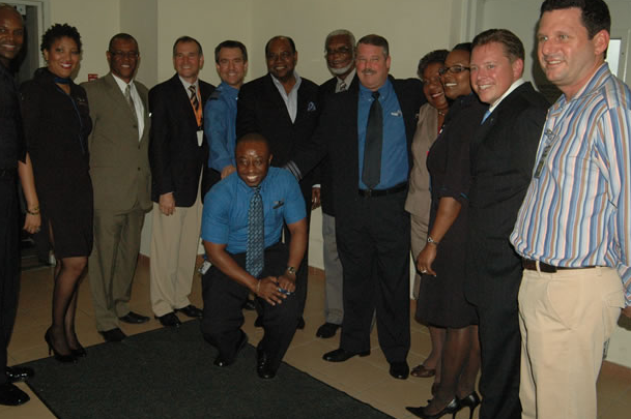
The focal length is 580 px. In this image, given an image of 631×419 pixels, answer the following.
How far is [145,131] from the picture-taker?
144 inches

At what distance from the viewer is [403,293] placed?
3.27 m

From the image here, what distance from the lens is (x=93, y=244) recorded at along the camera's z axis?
3501 mm

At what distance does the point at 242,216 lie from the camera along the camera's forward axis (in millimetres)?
3097

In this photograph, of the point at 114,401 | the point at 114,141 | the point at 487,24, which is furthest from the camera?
the point at 487,24

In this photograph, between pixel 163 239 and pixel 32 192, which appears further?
pixel 163 239

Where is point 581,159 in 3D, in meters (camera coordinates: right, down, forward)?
(0.78, -0.15, 1.76)

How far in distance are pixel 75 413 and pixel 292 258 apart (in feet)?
4.32

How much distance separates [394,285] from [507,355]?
3.29 feet

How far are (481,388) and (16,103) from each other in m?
2.44

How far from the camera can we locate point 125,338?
3598 mm

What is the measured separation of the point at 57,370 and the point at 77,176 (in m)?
1.07

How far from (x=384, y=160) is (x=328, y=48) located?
0.97 metres

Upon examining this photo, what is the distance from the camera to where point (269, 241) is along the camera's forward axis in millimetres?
3251

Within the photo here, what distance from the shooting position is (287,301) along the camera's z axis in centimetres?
310

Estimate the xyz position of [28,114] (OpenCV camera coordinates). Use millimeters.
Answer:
(-1467, -487, 2910)

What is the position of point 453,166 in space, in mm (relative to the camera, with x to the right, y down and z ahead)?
(587, -186, 2522)

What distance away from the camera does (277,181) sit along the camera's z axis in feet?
10.3

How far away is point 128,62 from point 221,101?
0.61 metres

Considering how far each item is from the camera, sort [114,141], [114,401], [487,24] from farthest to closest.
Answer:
[487,24] → [114,141] → [114,401]

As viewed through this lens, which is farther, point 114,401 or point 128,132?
point 128,132

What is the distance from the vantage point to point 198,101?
3.79 metres

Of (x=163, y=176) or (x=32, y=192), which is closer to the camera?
(x=32, y=192)
